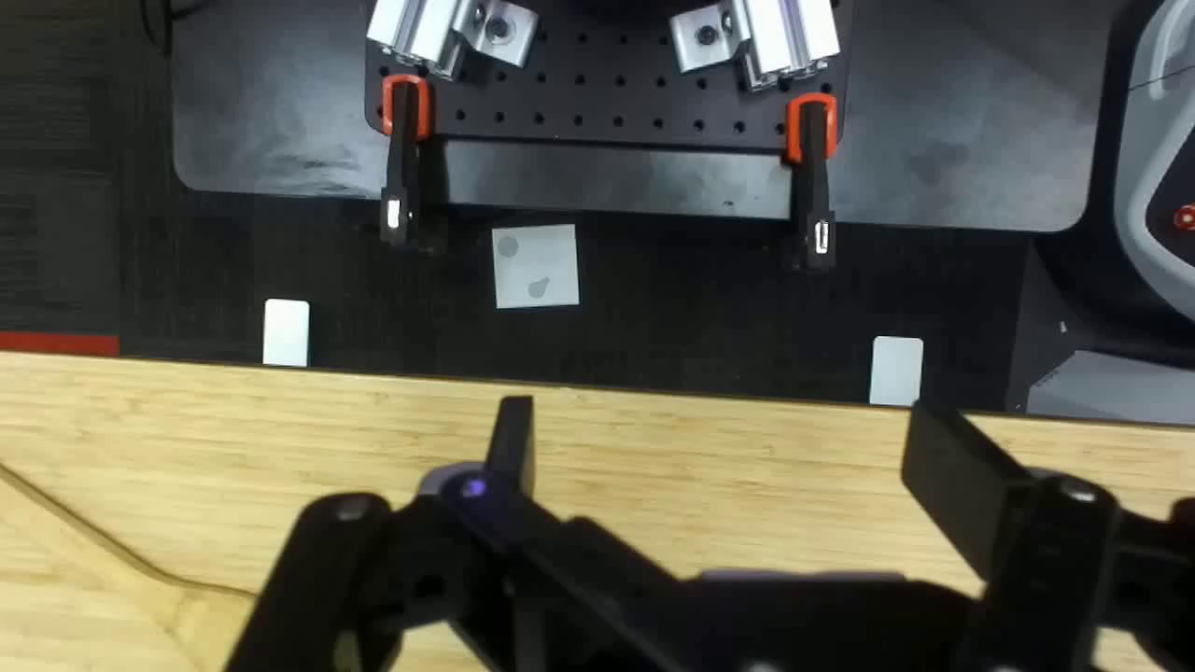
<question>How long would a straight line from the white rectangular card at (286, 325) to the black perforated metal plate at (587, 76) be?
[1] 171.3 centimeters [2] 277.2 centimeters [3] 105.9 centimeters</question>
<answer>3</answer>
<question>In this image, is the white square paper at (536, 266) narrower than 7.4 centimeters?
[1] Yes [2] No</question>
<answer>2</answer>
